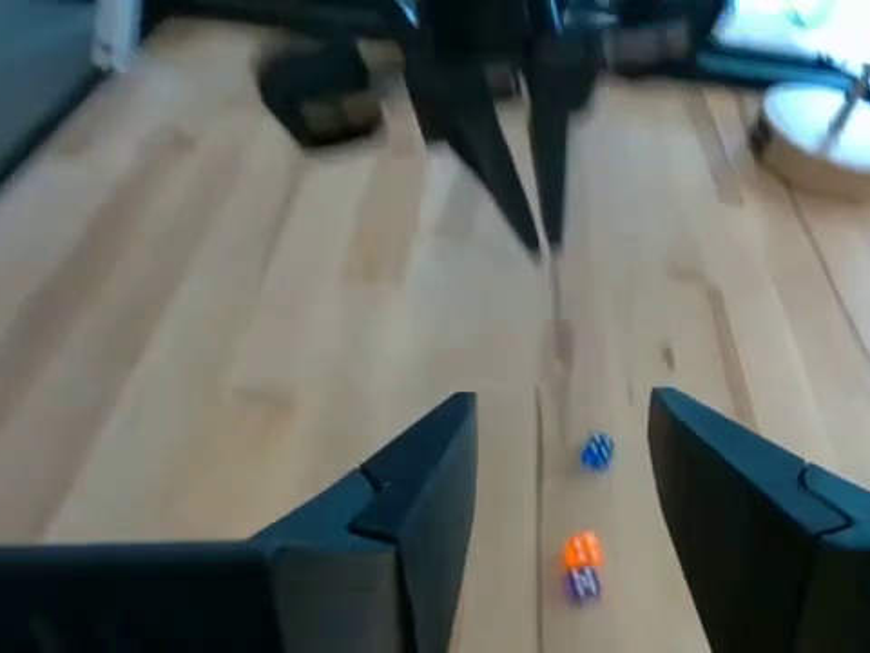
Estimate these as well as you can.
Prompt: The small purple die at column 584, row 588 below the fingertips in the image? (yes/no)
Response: yes

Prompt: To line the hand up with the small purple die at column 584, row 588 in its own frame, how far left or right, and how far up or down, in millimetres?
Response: 19 mm to the right and 154 mm down

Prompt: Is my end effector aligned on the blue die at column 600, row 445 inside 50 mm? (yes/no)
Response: no

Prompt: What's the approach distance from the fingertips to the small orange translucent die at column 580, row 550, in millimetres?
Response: 130 mm

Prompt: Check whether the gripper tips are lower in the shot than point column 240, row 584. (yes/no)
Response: no

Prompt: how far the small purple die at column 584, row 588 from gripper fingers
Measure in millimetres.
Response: 194 mm

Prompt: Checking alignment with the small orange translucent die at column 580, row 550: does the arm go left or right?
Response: right

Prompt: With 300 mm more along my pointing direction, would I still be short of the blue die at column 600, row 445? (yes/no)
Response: no

